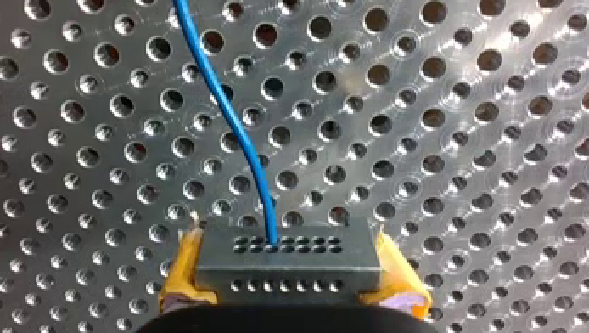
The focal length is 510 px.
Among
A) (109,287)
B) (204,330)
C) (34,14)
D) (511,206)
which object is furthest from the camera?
(109,287)

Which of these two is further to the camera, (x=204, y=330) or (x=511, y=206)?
(x=511, y=206)

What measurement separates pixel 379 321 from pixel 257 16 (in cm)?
13.6

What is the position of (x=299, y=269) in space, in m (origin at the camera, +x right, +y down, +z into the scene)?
(0.001, 0.021, 0.105)

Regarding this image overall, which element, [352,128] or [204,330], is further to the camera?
[352,128]

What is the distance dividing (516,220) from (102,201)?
0.180 meters

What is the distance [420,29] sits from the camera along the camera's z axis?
187mm

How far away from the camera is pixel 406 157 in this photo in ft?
0.688

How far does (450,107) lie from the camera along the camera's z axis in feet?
0.657

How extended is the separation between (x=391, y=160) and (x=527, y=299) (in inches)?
3.94

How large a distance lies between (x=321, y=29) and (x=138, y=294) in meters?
0.149

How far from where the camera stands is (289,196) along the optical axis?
218 millimetres

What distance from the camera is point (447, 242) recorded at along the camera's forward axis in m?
0.228

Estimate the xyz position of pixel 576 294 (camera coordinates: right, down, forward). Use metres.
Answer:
(0.131, 0.060, 0.241)

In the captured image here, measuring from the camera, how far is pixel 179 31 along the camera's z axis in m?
0.188

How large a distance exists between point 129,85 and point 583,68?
0.170m

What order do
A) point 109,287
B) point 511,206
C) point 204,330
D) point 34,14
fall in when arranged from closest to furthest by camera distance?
point 204,330
point 34,14
point 511,206
point 109,287

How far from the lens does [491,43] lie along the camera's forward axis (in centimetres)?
18.9

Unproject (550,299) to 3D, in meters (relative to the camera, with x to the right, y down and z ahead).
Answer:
(0.120, 0.062, 0.242)

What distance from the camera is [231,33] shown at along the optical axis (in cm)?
18.8

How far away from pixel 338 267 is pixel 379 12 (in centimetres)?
11.4

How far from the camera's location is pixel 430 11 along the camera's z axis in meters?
0.187

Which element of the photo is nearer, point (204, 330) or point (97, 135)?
point (204, 330)
